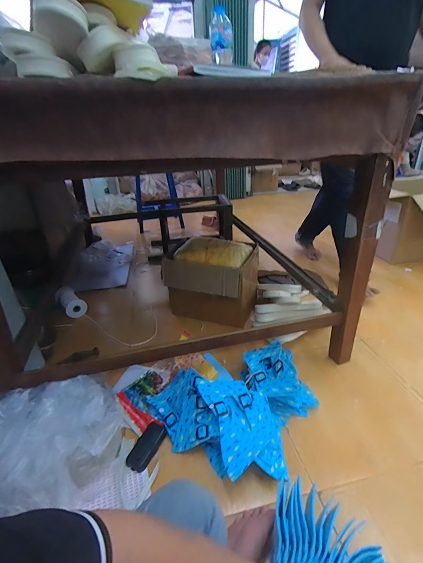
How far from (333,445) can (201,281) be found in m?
0.623

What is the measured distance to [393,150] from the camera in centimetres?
62.8

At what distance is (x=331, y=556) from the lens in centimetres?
43.0

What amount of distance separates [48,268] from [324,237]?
1404 millimetres

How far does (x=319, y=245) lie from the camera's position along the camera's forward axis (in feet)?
5.398

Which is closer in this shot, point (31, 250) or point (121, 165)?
point (121, 165)

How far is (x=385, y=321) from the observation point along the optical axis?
1076 mm

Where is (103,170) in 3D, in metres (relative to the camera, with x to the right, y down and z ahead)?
(-0.199, -0.205, 0.534)

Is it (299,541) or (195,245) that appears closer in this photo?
(299,541)

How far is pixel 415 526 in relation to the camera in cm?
54.6

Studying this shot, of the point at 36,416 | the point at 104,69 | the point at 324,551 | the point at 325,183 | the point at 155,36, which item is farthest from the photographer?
the point at 325,183

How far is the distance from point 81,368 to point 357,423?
2.356ft

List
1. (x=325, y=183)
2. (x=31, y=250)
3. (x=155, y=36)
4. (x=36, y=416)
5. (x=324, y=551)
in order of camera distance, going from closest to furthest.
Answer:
(x=324, y=551) < (x=36, y=416) < (x=155, y=36) < (x=31, y=250) < (x=325, y=183)

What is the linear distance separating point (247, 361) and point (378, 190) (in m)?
0.554

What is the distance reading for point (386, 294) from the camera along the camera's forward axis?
3.972ft

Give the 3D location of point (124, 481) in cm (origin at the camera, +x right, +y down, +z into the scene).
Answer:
(-19.5, 45.0, 64.8)

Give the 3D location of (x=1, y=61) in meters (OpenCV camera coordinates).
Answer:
(-0.455, -0.478, 0.625)

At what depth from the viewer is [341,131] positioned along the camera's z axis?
596 millimetres

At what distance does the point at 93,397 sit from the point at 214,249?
619 millimetres

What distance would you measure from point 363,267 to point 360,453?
449 millimetres

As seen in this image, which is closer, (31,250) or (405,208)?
(31,250)

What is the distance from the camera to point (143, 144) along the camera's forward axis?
51.7 centimetres

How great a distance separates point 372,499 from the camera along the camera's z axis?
589 mm
